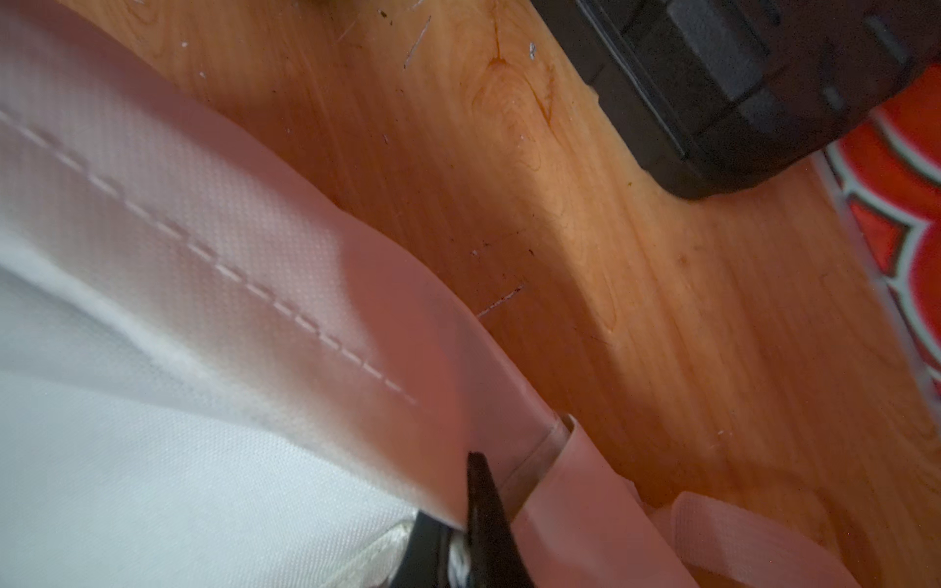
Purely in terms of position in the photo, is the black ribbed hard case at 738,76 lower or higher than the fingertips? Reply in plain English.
The black ribbed hard case at 738,76 is higher in the photo.
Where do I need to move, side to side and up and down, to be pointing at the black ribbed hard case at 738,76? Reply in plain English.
The offset is 103 mm to the right and 97 mm up.
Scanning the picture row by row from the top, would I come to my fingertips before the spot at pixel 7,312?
No.
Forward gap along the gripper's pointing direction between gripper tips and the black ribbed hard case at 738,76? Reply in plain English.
76 mm or so.
